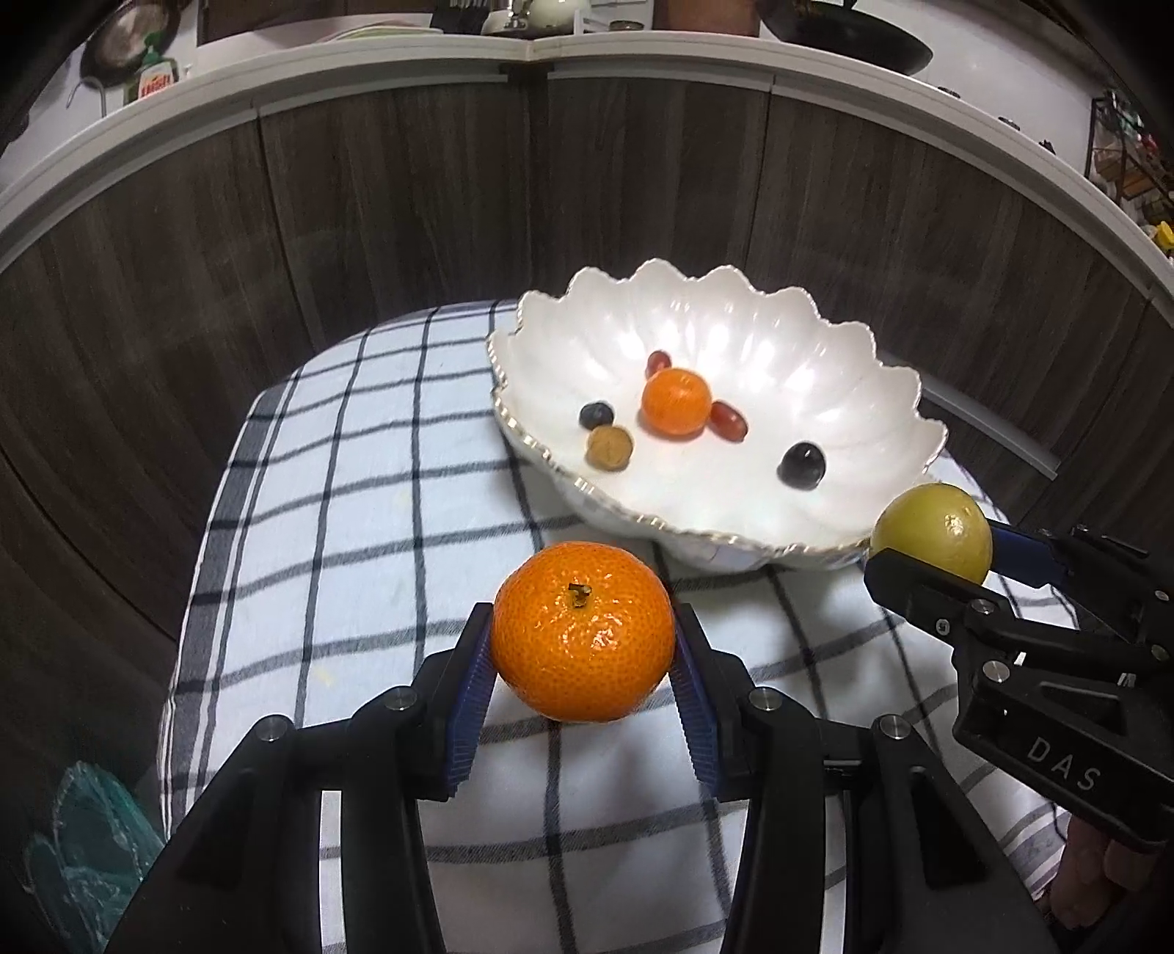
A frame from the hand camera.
(1) For which would a laser rangefinder at the camera measure a shorter light flight time: the small mandarin @ <679, 398> or the big orange @ <580, 641>?
Solution: the big orange
(2) If the hand sits mid-frame, which side of it, right or left, has less room to spare because of the scalloped white bowl @ <800, 376>?
Solution: right
(3) To get the scalloped white bowl @ <800, 376> more centred, should the arm rotate the camera a bit right?
Solution: yes
(4) If a radar at the camera scanned the scene, which of the small mandarin @ <679, 398> or the big orange @ <580, 641> would give the longer echo delay?
Solution: the small mandarin
